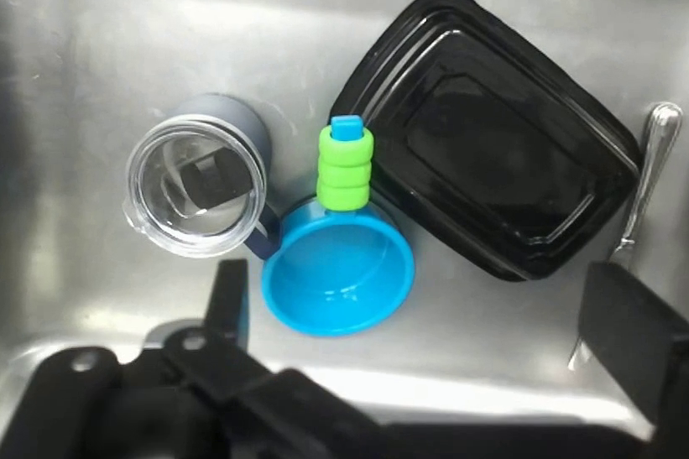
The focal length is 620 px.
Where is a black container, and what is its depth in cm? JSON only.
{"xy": [490, 138], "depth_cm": 43.1}
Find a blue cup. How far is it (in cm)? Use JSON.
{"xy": [339, 273], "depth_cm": 51.7}
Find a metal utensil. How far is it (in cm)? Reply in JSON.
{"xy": [649, 163], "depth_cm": 45.9}
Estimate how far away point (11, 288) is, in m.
0.497
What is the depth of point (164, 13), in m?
0.458
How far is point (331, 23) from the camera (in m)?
0.459
